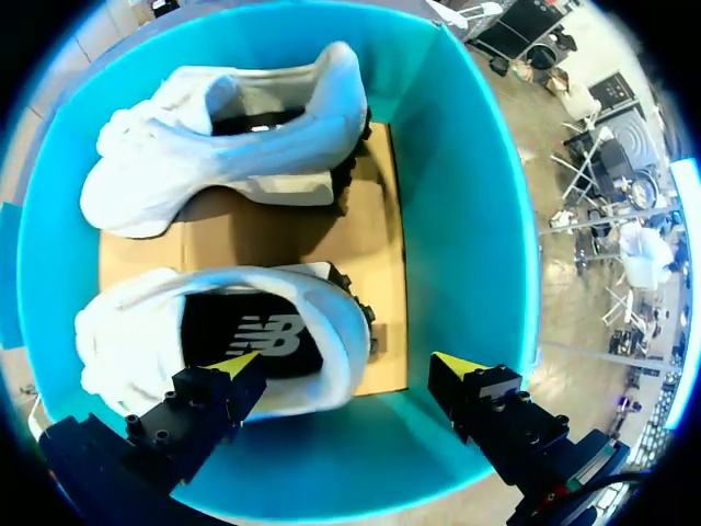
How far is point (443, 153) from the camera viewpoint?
0.134m

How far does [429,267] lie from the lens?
0.554 ft

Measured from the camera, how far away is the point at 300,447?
12.0 centimetres

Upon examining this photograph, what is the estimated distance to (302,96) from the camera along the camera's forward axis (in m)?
0.137

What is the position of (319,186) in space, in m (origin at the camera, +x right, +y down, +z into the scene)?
(-0.022, -0.062, 0.167)

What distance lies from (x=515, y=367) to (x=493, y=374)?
29 mm

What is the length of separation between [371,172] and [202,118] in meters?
0.162

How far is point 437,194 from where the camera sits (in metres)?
0.149

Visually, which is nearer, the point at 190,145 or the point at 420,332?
the point at 190,145

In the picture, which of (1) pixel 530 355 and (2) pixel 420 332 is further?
(2) pixel 420 332

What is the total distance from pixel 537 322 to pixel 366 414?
0.483 ft

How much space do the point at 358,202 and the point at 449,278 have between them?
0.361ft

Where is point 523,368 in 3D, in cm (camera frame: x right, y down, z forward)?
(8.2, 4.7, 7.9)

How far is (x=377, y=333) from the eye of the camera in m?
0.203

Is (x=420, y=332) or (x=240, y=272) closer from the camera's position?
(x=240, y=272)

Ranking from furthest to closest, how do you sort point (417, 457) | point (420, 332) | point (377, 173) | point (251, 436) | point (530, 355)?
point (377, 173) > point (420, 332) > point (251, 436) > point (417, 457) > point (530, 355)

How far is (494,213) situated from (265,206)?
0.585ft

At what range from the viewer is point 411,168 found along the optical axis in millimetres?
184

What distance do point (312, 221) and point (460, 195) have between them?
125 millimetres

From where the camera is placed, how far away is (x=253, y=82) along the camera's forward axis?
0.114 m

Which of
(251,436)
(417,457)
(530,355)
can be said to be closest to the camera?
(530,355)

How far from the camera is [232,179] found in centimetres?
13.8

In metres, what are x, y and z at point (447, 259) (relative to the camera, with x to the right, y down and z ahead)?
(0.066, -0.006, 0.145)
